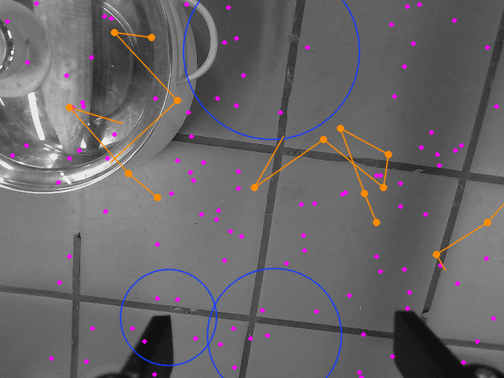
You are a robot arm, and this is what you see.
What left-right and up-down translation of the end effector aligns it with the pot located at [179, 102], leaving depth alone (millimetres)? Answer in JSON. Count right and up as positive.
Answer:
{"right_mm": -84, "up_mm": 119}
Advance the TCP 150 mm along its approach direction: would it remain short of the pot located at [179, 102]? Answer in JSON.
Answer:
{"answer": true}
